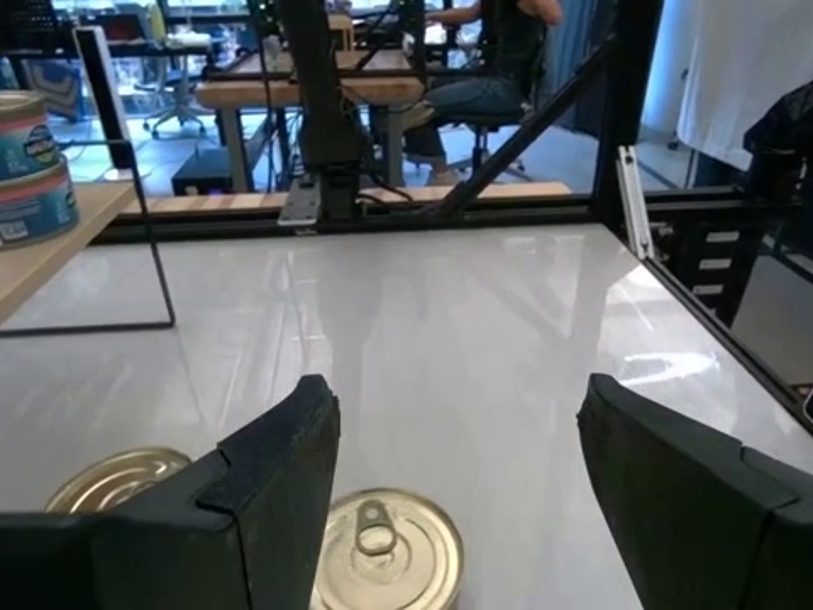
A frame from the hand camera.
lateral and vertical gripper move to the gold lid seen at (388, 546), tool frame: 0.8 inches left; 6.1 inches down
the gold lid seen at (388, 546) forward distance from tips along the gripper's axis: 5.0 inches
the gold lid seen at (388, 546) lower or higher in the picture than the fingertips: lower
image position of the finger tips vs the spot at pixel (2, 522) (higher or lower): higher
